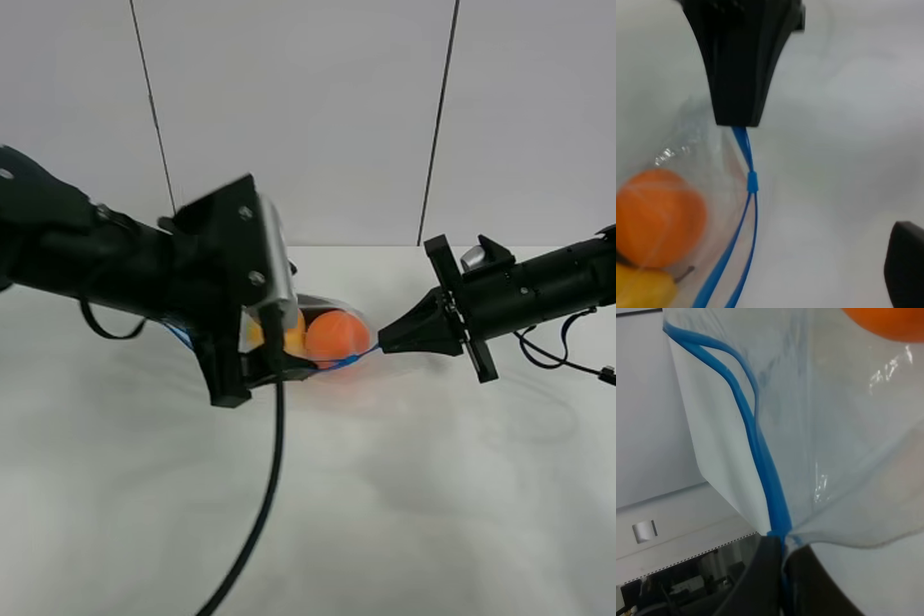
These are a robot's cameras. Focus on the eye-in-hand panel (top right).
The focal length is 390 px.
Input: Relative to the gripper, is the orange fruit at x=656, y=219 on the left? Return a boolean.
Output: True
Input: Tell me how far into the scene the orange fruit at x=656, y=219 sits, measured from the camera. Report lengths in metres. Number only.
Output: 0.30
